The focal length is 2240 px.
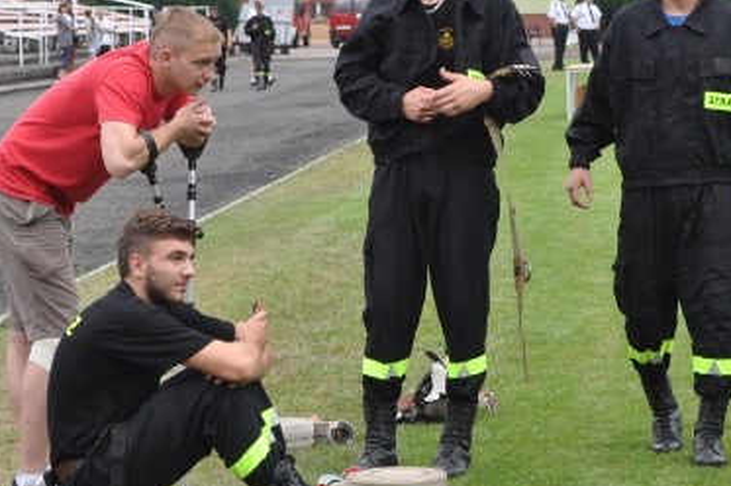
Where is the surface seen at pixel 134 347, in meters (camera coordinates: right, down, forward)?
(-0.73, 0.33, 7.13)

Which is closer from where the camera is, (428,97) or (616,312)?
(428,97)

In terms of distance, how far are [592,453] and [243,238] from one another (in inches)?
343

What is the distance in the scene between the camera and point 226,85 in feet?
158

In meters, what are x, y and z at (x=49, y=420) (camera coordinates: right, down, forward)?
(-1.03, 0.58, 7.36)

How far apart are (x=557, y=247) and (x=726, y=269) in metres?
7.74

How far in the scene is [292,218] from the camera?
61.3ft

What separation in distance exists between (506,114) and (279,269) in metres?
6.75

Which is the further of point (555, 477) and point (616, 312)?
point (616, 312)

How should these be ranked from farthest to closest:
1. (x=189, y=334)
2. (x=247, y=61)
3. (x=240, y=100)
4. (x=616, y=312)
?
(x=247, y=61)
(x=240, y=100)
(x=616, y=312)
(x=189, y=334)

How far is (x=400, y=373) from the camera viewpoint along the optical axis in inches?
334

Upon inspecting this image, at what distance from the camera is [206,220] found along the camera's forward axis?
748 inches

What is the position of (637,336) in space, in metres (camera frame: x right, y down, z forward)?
(1.06, 0.36, 8.72)

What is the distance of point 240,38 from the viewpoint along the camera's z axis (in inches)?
3072

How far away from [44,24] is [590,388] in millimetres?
48014

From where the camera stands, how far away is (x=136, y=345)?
7.13 m

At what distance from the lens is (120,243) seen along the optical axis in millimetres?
7298

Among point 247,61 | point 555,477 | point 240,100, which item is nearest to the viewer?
point 555,477

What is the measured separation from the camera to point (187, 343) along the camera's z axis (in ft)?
23.3

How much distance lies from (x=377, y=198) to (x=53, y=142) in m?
1.29

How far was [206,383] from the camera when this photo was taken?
721 cm

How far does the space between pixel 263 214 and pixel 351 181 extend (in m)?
3.35

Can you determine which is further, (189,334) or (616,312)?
(616,312)
